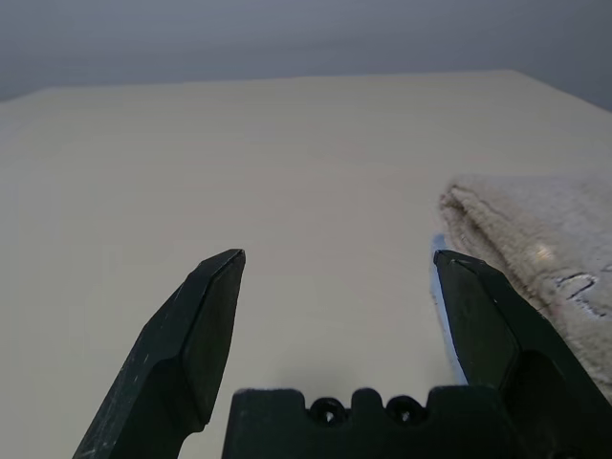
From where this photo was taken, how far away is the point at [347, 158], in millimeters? 440mm.
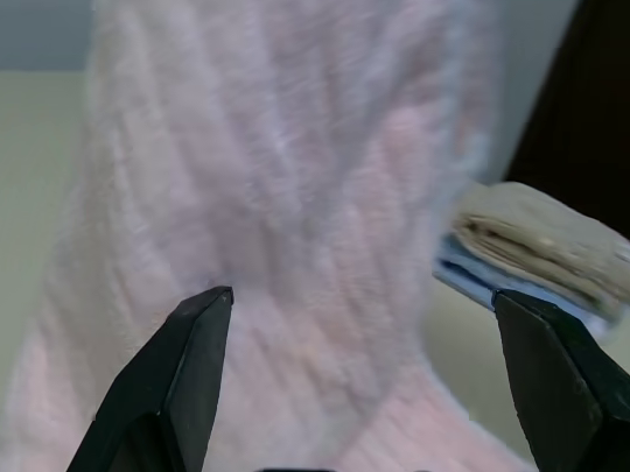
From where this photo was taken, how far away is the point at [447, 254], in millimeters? 451mm.
